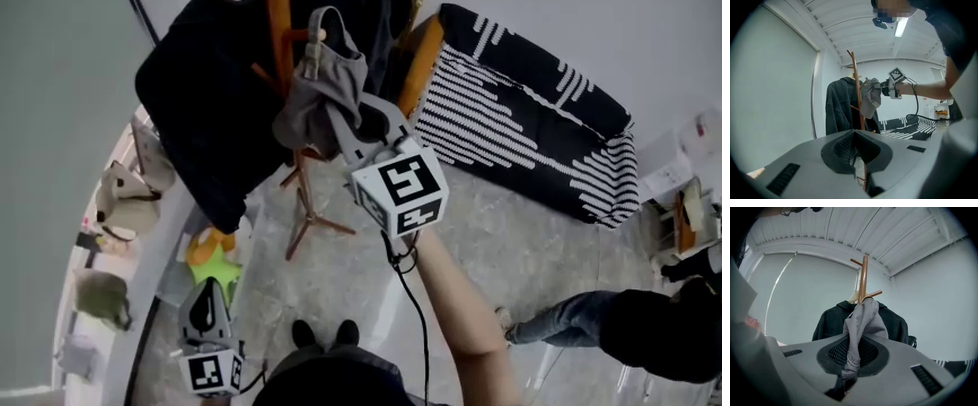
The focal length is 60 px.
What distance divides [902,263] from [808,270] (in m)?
2.598

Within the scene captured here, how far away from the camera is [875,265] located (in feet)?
4.928

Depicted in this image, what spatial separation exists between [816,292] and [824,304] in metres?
0.323

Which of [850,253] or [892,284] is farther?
[892,284]

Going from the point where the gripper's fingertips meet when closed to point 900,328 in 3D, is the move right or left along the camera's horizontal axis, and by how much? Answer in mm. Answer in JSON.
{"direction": "right", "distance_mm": 207}

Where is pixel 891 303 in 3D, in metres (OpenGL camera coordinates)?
(1.127, 0.044, -1.600)

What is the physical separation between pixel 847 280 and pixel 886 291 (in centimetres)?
115.4

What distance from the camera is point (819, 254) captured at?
1.142m

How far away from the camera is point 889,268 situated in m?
1.676

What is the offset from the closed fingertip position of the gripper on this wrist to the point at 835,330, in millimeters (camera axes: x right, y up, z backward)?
(-91, -83, -180)

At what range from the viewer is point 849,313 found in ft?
0.982

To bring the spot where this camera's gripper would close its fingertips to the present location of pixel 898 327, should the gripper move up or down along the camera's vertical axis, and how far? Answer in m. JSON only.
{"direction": "down", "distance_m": 0.044}

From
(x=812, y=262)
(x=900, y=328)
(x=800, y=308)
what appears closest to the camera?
(x=900, y=328)

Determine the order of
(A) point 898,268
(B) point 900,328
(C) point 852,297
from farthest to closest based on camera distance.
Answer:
(A) point 898,268 → (C) point 852,297 → (B) point 900,328

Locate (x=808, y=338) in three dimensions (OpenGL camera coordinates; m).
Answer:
(-0.885, -0.641, -0.873)

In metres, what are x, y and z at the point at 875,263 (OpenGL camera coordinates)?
(0.636, 1.259, -1.507)

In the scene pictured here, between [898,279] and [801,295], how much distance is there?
2.658 meters

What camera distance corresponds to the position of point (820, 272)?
1.169 metres

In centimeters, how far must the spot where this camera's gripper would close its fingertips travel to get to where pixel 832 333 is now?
23.3

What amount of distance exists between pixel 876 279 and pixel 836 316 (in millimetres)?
1584

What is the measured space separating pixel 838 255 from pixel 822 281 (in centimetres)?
86.2

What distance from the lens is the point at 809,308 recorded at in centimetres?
98.8

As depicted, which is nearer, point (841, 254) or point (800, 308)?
point (800, 308)

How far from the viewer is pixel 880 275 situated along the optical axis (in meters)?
1.623

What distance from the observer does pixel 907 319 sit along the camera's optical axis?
1146 millimetres

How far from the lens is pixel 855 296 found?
1.031 ft

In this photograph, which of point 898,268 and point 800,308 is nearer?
point 800,308
